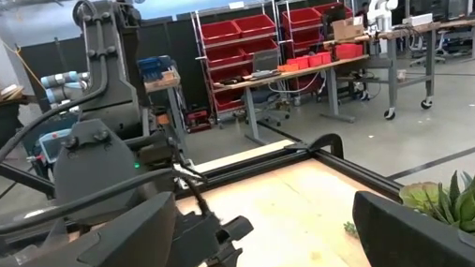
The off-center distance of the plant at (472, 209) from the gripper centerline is 9.1 inches to the right.
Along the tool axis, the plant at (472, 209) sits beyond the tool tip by 6.6 inches.
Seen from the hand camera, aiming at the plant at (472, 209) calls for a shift down.
